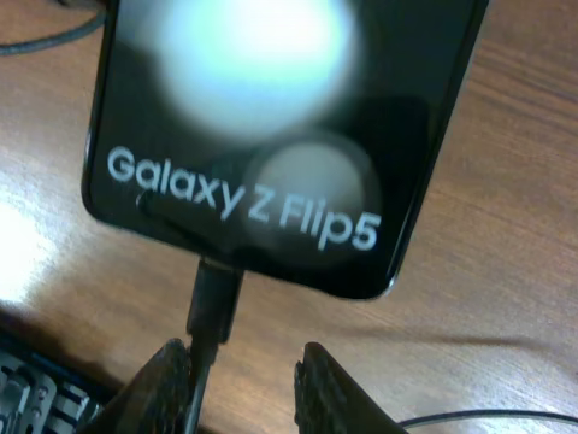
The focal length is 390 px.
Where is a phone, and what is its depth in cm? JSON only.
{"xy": [272, 106], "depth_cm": 7.3}
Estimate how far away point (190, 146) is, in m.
0.08
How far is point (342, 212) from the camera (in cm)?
7.4
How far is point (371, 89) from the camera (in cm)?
7.0
